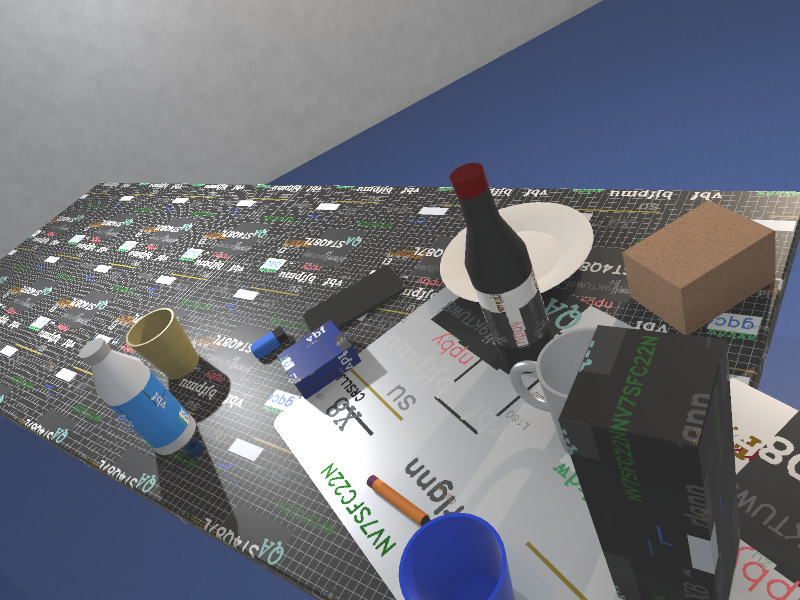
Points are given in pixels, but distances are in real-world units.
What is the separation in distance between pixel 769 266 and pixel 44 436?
3.094 feet

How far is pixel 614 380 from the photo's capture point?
1.118ft

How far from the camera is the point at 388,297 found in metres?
0.83

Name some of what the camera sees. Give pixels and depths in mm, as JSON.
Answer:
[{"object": "box", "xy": [657, 461], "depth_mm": 320}]

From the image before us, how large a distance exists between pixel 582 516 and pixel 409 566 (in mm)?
155

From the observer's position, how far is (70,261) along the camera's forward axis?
4.428 ft

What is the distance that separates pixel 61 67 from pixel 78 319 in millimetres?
1889

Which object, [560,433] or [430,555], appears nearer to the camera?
[430,555]

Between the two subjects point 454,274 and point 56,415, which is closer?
point 454,274

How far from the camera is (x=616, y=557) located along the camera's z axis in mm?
421

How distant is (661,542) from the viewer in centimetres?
37.7

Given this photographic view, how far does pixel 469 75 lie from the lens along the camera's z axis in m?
3.17

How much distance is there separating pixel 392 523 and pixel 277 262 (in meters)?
0.55

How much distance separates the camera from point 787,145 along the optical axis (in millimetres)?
1887

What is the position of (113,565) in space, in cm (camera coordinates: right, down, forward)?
(-74.4, 68.9, 163.5)

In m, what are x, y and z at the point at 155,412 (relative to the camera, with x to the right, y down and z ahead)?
(-0.286, 0.132, 0.738)

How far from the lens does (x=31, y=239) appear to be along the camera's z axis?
1547 millimetres

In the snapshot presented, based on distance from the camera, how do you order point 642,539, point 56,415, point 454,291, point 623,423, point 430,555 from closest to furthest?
point 623,423
point 642,539
point 430,555
point 454,291
point 56,415
